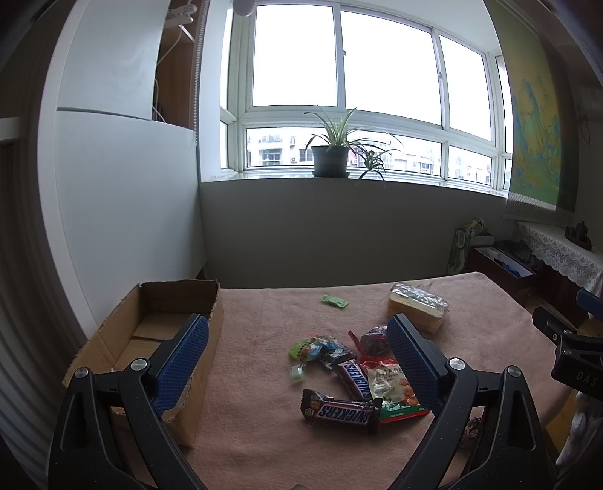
Q: How much farther from the viewer is the spot at (x=184, y=82) than the spot at (x=364, y=355)?
A: 34.4 centimeters.
Q: Can you tell me which is farther away, the spot at (x=244, y=165) or the spot at (x=371, y=349)?
A: The spot at (x=244, y=165).
Q: Can you tell me which is farther away, the spot at (x=412, y=183) or the spot at (x=176, y=315)?
A: The spot at (x=412, y=183).
Q: What's the depth of the spot at (x=283, y=232) in this frame?
A: 88.2 centimeters.
Q: Measure how far the spot at (x=184, y=82) and the spot at (x=371, y=349) are from each other.
A: 97.9 centimeters.
